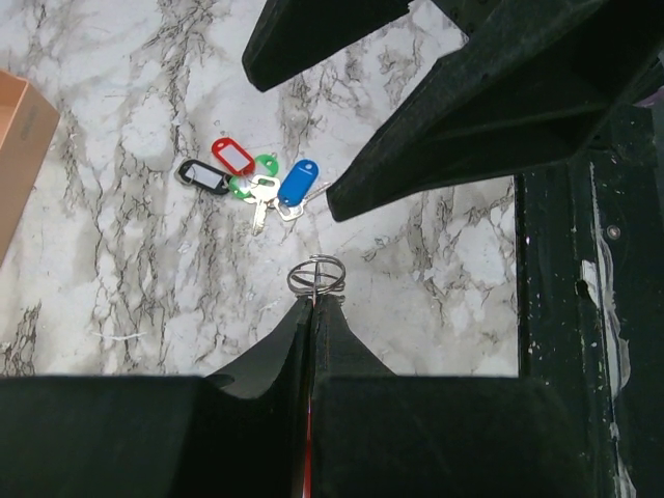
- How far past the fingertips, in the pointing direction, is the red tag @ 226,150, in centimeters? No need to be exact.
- Looks like 22 centimeters.
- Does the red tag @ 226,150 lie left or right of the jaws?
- Going by the photo, left.
